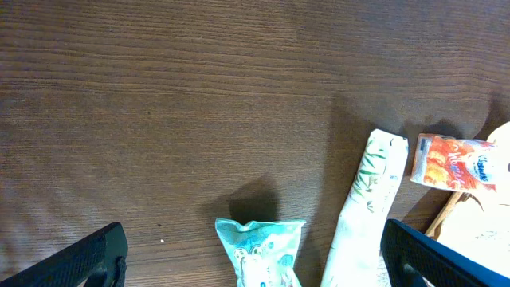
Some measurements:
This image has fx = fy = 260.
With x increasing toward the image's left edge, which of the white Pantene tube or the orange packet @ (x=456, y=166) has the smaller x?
the orange packet
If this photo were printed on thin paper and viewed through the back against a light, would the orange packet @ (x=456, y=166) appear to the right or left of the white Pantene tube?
left
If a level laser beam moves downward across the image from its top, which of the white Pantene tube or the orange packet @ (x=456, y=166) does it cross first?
the orange packet
